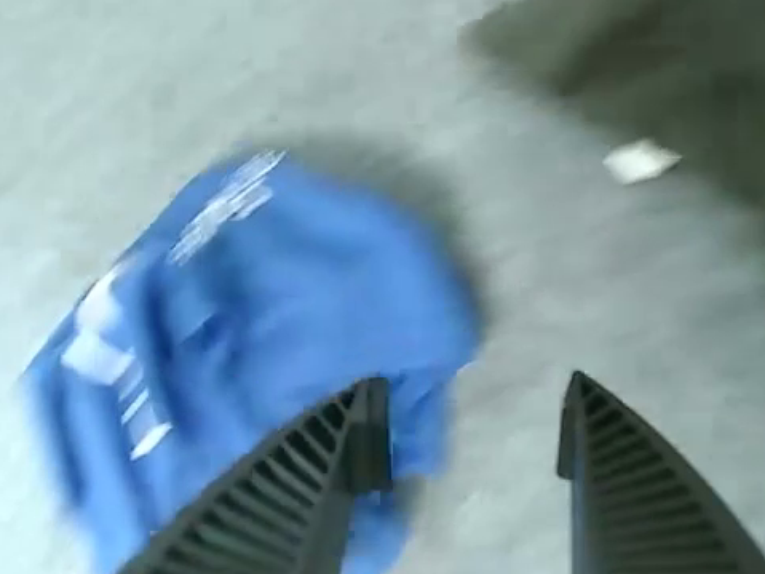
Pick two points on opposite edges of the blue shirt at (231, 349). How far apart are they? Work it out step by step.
True size ~ 17.5 cm
Edge pixels: (36, 412), (459, 276)
Size in the image = sqrt((459 - 36)**2 + (412 - 276)**2) = 444 px
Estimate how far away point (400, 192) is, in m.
0.290
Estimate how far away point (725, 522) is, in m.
0.091
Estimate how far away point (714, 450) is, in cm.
26.4
